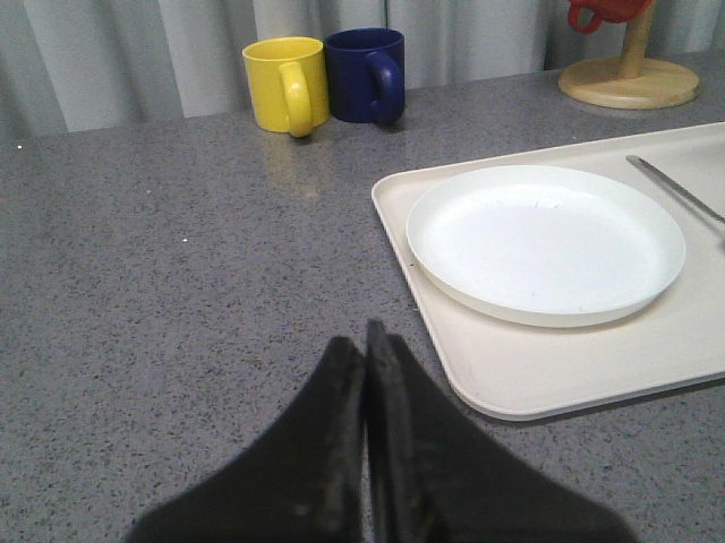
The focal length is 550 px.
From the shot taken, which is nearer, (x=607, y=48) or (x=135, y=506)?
(x=135, y=506)

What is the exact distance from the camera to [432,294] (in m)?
0.37

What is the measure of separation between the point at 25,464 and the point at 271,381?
130 mm

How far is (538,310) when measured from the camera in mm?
352

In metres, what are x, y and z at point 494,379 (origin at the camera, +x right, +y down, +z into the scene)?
(0.073, 0.075, 0.312)

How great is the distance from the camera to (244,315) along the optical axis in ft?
1.22

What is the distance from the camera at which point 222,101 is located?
0.68 m

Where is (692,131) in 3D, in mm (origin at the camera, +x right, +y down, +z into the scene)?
(312, -109, 532)

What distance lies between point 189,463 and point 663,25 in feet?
2.51

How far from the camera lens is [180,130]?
0.64 metres

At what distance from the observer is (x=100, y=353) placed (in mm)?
351

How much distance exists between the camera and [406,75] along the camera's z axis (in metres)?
0.71

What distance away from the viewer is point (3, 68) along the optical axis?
2.092ft

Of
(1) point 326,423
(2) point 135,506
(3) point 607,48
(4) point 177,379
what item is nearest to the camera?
(1) point 326,423

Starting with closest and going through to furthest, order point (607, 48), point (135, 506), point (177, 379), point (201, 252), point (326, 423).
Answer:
point (326, 423) → point (135, 506) → point (177, 379) → point (201, 252) → point (607, 48)

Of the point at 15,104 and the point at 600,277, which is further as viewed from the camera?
the point at 15,104

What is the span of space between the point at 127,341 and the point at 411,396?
1.029 ft

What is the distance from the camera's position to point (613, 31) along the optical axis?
713 mm

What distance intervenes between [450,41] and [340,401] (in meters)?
0.69

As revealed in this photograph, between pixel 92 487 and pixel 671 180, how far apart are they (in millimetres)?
470

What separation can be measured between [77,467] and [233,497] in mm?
271

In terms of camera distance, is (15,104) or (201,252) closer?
(201,252)

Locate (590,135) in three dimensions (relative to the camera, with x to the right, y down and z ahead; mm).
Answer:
(229, -112, 563)
